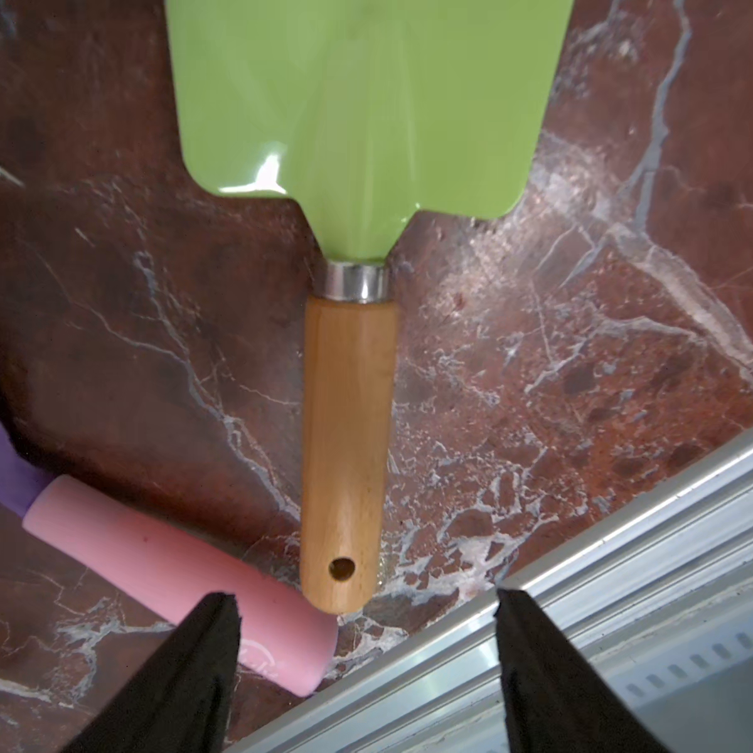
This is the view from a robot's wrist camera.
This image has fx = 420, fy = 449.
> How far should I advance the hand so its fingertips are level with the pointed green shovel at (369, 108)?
40 millimeters
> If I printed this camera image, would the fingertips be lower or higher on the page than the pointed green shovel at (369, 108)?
Lower
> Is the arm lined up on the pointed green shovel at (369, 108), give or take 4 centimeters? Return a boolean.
False
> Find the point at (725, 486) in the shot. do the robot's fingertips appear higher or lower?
Lower
